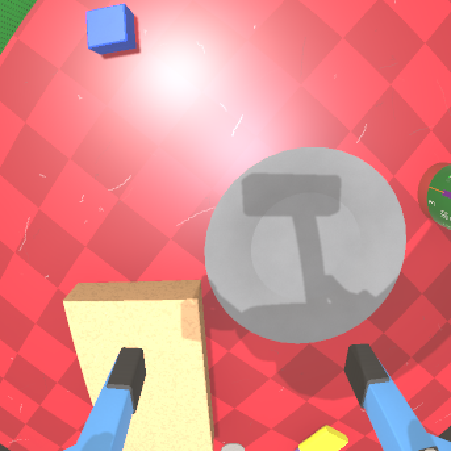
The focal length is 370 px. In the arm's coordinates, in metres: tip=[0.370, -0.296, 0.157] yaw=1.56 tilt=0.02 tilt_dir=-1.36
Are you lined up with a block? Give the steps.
Block: pixel (111, 29)
Where the gripper would land: (237, 244)
Offset right in the image ≈ -0.081 m
Offset up in the image ≈ 0.147 m
Image right, in the arm's axes = (cos(yaw), sin(yaw)) = (cos(1.56), sin(1.56)) = (0.011, 1.000)
Image up, in the arm's axes = (-sin(yaw), cos(yaw)) = (-1.000, 0.011)
Move = offset right × image right + offset up × image up = -0.081 × (0.011, 1.000) + 0.147 × (-1.000, 0.011) = (-0.148, -0.079) m
Target = tip + move = (0.370, -0.296) + (-0.148, -0.079) = (0.222, -0.375) m
Length of the move = √((-0.148)² + (-0.079)²) = 0.168 m
Lined up (within 0.02 m)? 0.168 ≥ 0.02, so no
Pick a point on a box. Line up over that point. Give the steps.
Box: pixel (167, 353)
Where the gripper would land: (237, 244)
Offset right in the image ≈ -0.050 m
Offset up in the image ≈ -0.076 m
Image right, in the arm's axes = (cos(yaw), sin(yaw)) = (cos(1.56), sin(1.56)) = (0.011, 1.000)
Image up, in the arm's axes = (-sin(yaw), cos(yaw)) = (-1.000, 0.011)
Move = offset right × image right + offset up × image up = -0.050 × (0.011, 1.000) + (-0.076) × (-1.000, 0.011) = (0.075, -0.051) m
Target = tip + move = (0.370, -0.296) + (0.075, -0.051) = (0.445, -0.347) m
Length of the move = √(0.075² + (-0.051)²) = 0.091 m
Lined up before moving (within 0.02 m)? 0.091 ≥ 0.02, so no
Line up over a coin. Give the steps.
Coin: pixel (233, 450)
Where the gripper would land: (237, 244)
Offset right in the image ≈ 0.001 m
Offset up in the image ≈ -0.227 m
Image right, in the arm's axes = (cos(yaw), sin(yaw)) = (cos(1.56), sin(1.56)) = (0.011, 1.000)
Image up, in the arm's axes = (-sin(yaw), cos(yaw)) = (-1.000, 0.011)
Move = offset right × image right + offset up × image up = 0.001 × (0.011, 1.000) + (-0.227) × (-1.000, 0.011) = (0.227, -0.001) m
Target = tip + move = (0.370, -0.296) + (0.227, -0.001) = (0.597, -0.297) m
Length of the move = √(0.227² + (-0.001)²) = 0.227 m
Lined up before moving (within 0.02 m)? 0.227 ≥ 0.02, so no
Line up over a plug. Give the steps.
Plug: pixel (321, 445)
Where the gripper would land: (237, 244)
Offset right in the image ≈ 0.089 m
Offset up in the image ≈ -0.212 m
Image right, in the arm's axes = (cos(yaw), sin(yaw)) = (cos(1.56), sin(1.56)) = (0.011, 1.000)
Image up, in the arm's axes = (-sin(yaw), cos(yaw)) = (-1.000, 0.011)
Move = offset right × image right + offset up × image up = 0.089 × (0.011, 1.000) + (-0.212) × (-1.000, 0.011) = (0.213, 0.087) m
Target = tip + move = (0.370, -0.296) + (0.213, 0.087) = (0.583, -0.209) m
Length of the move = √(0.213² + 0.087²) = 0.230 m
Lined up before moving (within 0.02 m)? 0.230 ≥ 0.02, so no
